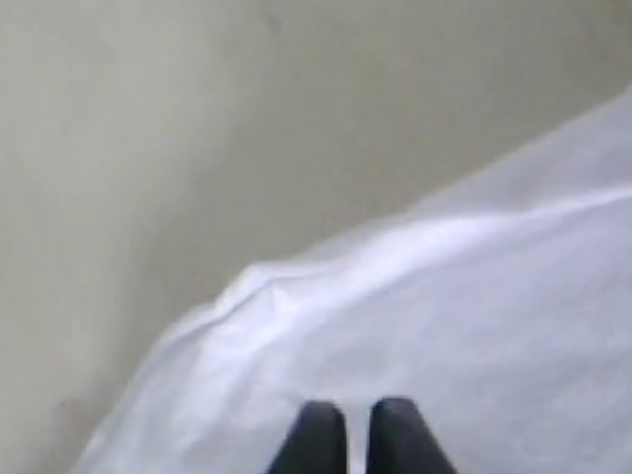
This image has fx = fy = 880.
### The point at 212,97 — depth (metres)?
0.196

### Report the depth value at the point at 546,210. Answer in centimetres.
14.1

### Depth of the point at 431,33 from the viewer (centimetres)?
16.0

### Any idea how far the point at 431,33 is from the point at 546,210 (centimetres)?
4.1

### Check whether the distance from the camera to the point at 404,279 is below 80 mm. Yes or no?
no

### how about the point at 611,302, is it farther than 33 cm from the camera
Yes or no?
no

